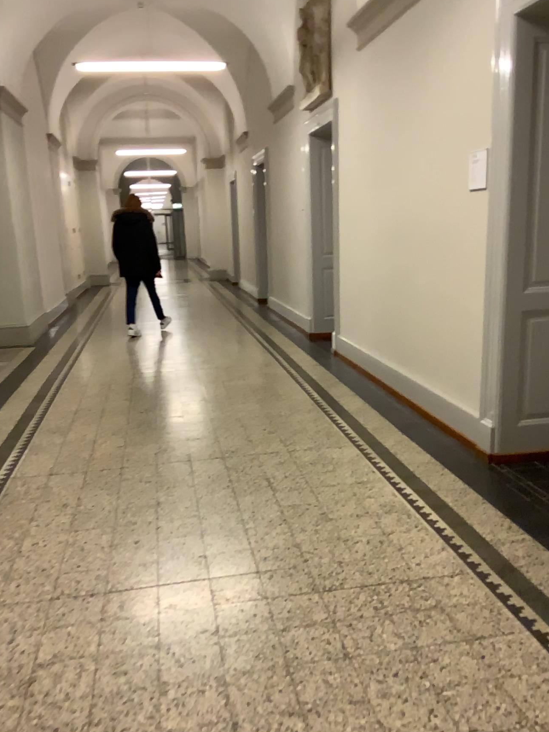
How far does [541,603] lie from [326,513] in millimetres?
1096

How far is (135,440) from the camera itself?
4.48 m

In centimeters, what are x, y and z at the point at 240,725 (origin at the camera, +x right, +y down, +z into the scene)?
(-9, 100, 189)

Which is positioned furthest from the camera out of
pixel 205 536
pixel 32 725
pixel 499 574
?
pixel 205 536

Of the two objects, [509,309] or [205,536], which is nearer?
[205,536]

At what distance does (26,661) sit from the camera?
2.21 meters

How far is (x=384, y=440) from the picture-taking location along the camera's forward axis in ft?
14.1

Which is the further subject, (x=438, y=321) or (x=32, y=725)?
(x=438, y=321)

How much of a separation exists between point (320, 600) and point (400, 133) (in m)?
3.49

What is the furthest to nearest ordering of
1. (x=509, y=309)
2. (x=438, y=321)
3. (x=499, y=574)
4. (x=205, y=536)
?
(x=438, y=321)
(x=509, y=309)
(x=205, y=536)
(x=499, y=574)

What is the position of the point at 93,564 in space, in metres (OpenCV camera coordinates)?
(-0.76, 0.83, 2.83)

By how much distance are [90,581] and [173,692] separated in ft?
2.65

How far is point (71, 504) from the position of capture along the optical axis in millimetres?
3469

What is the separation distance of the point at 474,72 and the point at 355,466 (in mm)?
2266

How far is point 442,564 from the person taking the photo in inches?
107

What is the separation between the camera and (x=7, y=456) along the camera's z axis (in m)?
4.24

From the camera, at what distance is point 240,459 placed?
4.02 m

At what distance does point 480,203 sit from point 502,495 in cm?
155

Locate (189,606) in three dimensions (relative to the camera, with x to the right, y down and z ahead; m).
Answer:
(-0.31, 0.89, 2.49)

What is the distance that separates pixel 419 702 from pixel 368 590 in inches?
24.6

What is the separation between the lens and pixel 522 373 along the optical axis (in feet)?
12.3

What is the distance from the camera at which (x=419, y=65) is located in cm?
444

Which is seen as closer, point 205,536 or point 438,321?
point 205,536
